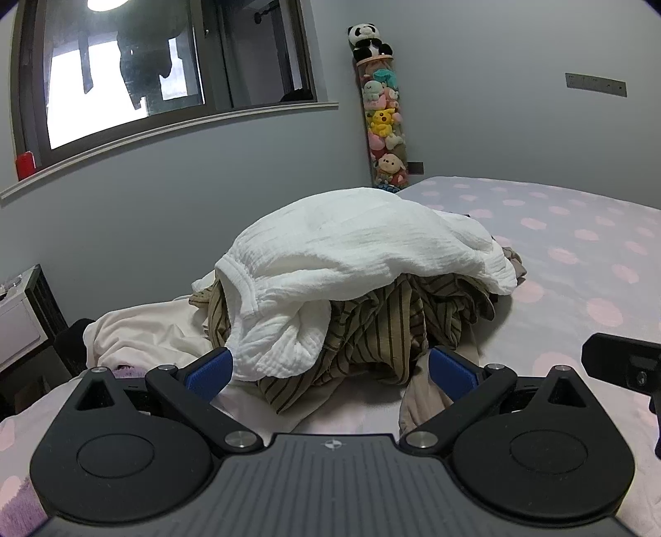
- How far from the camera would you say the crumpled brown striped garment at pixel (383, 330) is, in cm? Answer in JSON.
- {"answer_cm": 29.3}
- How much distance separates the camera from pixel (95, 383), in cm? Answer in JSON.
- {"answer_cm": 7.1}
- Pixel (303, 134) farther than the white crinkled cotton garment at pixel (355, 256) by, in cm? Answer in JSON.
- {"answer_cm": 133.1}
- For this image, determine the depth of the cream garment at pixel (140, 330). Report lengths in cm. Answer in JSON.
- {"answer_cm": 41.8}
